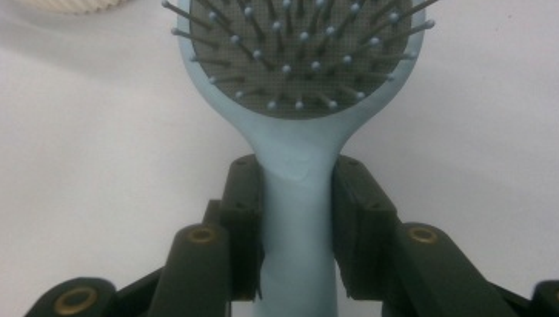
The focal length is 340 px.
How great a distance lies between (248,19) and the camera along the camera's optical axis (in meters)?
0.08

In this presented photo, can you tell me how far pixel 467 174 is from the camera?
159mm

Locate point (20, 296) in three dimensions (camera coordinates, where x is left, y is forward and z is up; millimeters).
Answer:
(121, 150, -65)

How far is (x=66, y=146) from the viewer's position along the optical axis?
17.6 cm

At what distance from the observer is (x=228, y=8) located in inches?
3.26

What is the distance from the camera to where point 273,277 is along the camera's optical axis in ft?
0.28

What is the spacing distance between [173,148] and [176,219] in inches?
1.46

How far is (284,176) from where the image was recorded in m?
0.09

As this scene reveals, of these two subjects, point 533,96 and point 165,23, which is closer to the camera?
point 533,96

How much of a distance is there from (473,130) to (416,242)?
4.92 inches

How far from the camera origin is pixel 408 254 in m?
0.06

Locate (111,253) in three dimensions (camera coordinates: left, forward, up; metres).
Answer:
(0.079, 0.154, -0.045)

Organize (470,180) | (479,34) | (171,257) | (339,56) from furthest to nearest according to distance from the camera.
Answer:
(479,34)
(470,180)
(339,56)
(171,257)

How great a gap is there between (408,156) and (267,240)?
103mm

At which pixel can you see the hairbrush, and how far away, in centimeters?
[296,205], 8.7 centimeters

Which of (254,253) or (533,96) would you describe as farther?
(533,96)

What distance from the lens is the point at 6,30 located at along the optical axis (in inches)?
8.20

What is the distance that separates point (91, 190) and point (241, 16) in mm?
130
